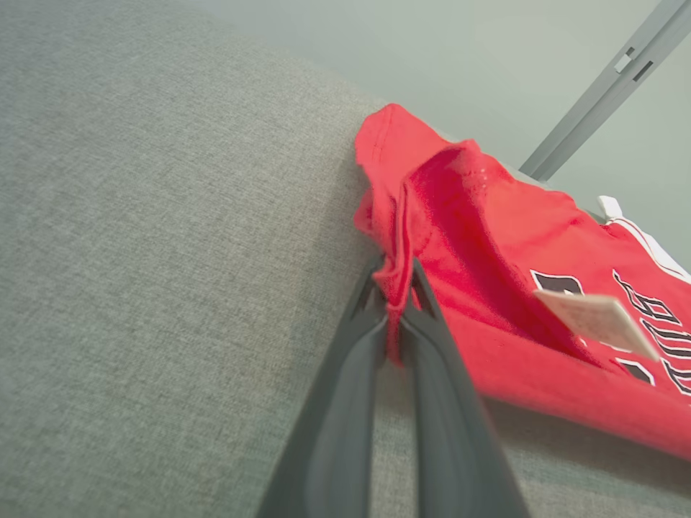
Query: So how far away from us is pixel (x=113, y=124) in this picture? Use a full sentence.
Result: The z-distance from the camera to pixel (x=113, y=124) is 18.9 cm.
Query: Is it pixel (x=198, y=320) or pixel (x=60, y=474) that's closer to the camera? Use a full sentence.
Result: The nearer to the camera, of pixel (x=198, y=320) and pixel (x=60, y=474), is pixel (x=60, y=474).
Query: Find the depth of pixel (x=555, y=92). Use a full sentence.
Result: The estimated depth of pixel (x=555, y=92) from the camera is 54.5 cm.
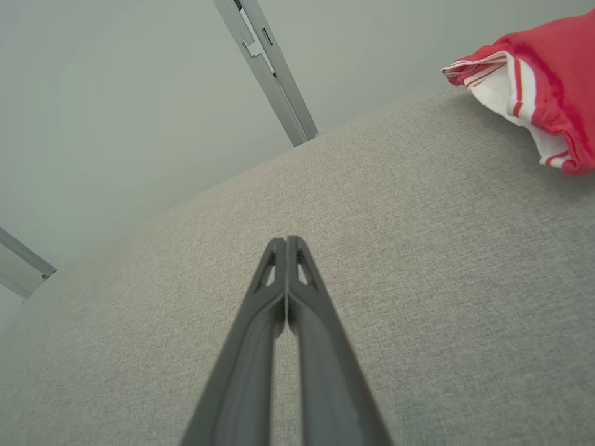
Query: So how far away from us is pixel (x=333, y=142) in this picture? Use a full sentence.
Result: The z-distance from the camera to pixel (x=333, y=142) is 40.3 cm.
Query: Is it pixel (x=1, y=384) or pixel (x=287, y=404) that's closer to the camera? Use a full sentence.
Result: The nearer to the camera, of pixel (x=1, y=384) and pixel (x=287, y=404), is pixel (x=287, y=404).
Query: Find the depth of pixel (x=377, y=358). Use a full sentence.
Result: The estimated depth of pixel (x=377, y=358) from the camera is 18.2 cm.
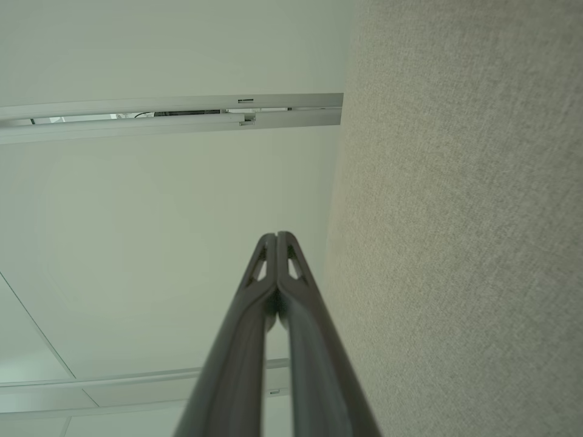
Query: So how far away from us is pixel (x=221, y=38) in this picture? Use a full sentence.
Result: The z-distance from the camera to pixel (x=221, y=38) is 60.0 cm.
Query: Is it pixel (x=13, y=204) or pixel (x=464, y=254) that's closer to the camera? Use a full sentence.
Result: The nearer to the camera, of pixel (x=13, y=204) and pixel (x=464, y=254), is pixel (x=464, y=254).
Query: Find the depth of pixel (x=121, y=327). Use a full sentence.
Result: The estimated depth of pixel (x=121, y=327) from the camera is 96.8 cm.
